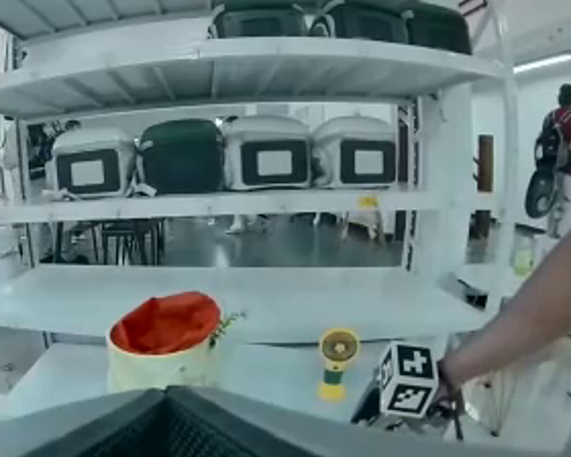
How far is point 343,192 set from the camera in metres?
0.899

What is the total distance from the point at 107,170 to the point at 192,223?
3764 millimetres

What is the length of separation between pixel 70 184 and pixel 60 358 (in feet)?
3.343

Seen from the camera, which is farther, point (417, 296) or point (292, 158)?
point (417, 296)

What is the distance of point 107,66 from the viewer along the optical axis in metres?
0.670

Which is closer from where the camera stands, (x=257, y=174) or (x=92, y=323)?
(x=92, y=323)

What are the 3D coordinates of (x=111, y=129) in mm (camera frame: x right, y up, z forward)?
(-536, 333, 855)

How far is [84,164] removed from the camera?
835mm

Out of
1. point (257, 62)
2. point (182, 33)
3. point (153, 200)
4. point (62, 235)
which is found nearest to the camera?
point (153, 200)

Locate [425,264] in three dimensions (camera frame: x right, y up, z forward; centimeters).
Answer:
(70.8, -17.1, 161.5)

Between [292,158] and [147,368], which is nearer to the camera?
[147,368]

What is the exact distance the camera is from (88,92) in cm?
92.6

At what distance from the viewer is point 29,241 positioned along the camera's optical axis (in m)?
1.175

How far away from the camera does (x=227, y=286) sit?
1.227 metres

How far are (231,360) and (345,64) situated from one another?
0.897 m

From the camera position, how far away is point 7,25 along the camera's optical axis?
2.760 feet

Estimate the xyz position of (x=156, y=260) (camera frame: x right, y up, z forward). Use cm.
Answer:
(-112.2, -28.2, 254.4)

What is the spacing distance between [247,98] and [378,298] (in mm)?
977

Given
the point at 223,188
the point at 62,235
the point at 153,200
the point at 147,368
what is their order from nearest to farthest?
the point at 147,368 < the point at 153,200 < the point at 223,188 < the point at 62,235

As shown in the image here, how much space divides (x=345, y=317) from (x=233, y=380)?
0.517 metres

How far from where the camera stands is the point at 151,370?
0.398m

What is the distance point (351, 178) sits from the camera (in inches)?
42.43

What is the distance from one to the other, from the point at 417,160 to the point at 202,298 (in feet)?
4.682
